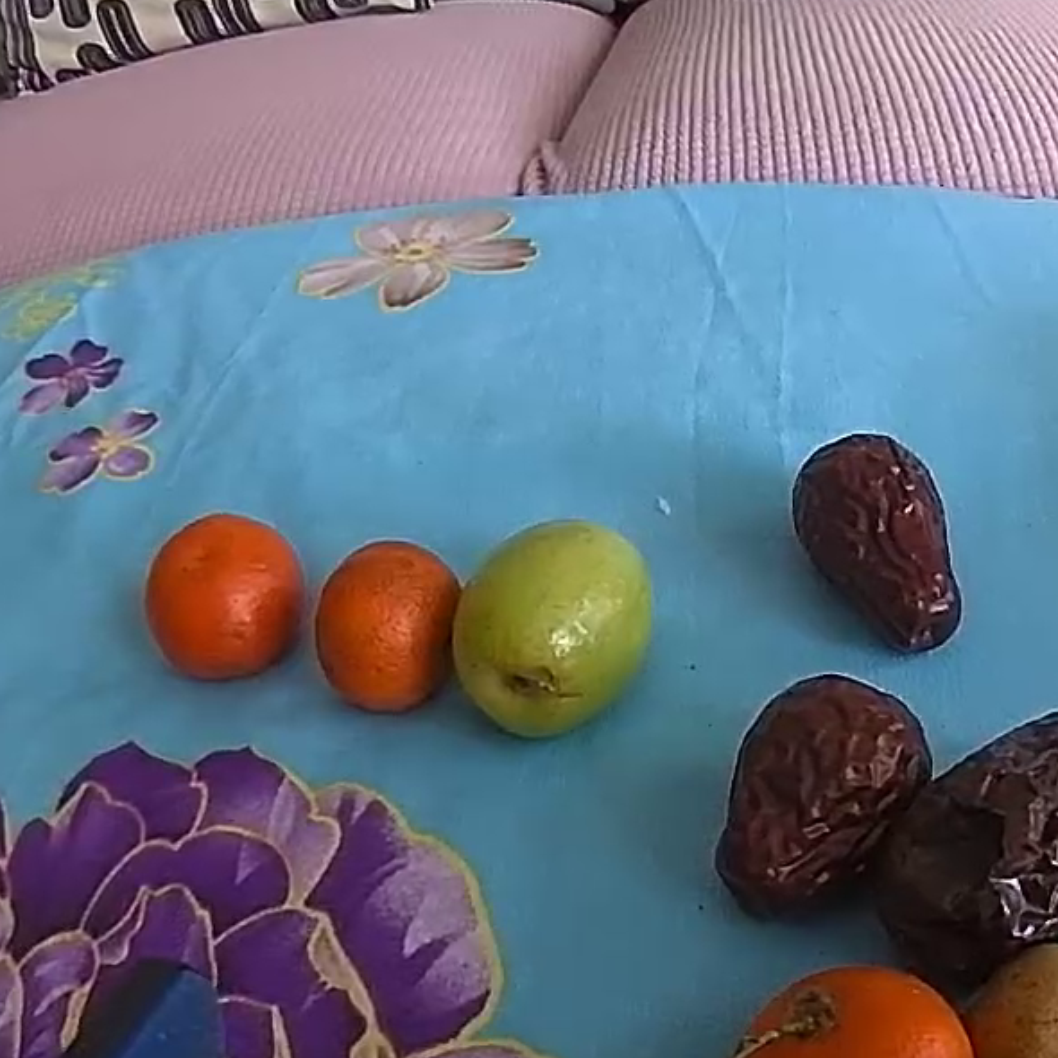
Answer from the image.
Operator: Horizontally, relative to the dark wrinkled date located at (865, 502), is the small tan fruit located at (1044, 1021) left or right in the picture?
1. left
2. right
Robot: 2. right
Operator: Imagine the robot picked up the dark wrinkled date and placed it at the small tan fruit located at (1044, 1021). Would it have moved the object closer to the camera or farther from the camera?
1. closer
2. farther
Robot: 1. closer
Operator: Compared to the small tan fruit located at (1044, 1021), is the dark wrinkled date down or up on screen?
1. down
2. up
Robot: 2. up
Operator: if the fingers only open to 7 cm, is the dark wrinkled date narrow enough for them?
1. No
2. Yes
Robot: 2. Yes
